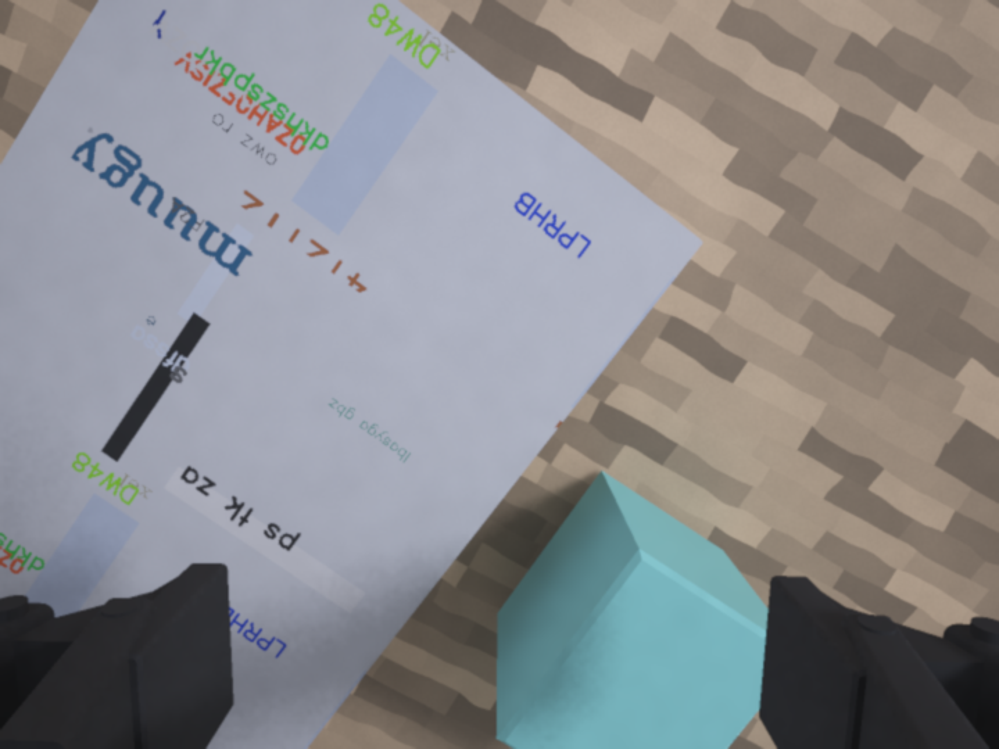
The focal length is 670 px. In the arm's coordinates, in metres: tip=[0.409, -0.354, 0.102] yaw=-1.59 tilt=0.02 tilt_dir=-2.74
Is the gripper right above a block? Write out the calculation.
Block: pixel (629, 635)
Going straight down, the gripper lands at: (498, 494)
Error right in the picture ~ 0.030 m
Error up in the picture ~ -0.023 m
Picture right, in the arm's axes = (cos(yaw), sin(yaw)) = (cos(-1.59), sin(-1.59)) = (-0.019, -1.000)
Picture up, in the arm's axes = (-sin(yaw), cos(yaw)) = (1.000, -0.019)
Move = error right * picture right + error up * picture up = 0.030 * (-0.019, -1.000) + (-0.023) * (1.000, -0.019) = (-0.024, -0.030) m
Target = tip + move = (0.409, -0.354) + (-0.024, -0.030) = (0.385, -0.384) m
Length of the move = sqrt((-0.024)**2 + (-0.030)**2) = 0.038 m
Lined up (within 0.02 m)? 0.038 >= 0.02, so no
